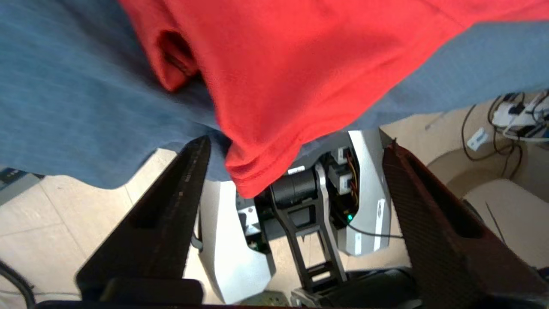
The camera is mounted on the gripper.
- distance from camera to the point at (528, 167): 1.30 meters
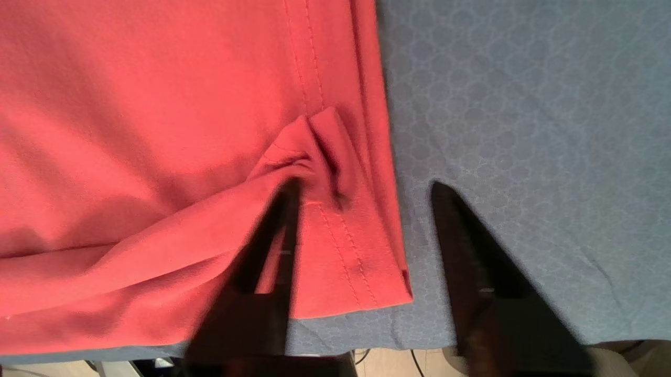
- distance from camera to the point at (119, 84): 0.11 meters
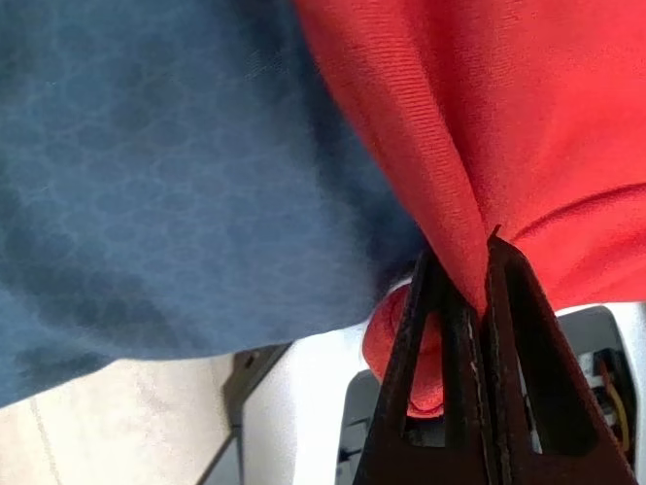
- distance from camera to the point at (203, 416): 0.80 meters
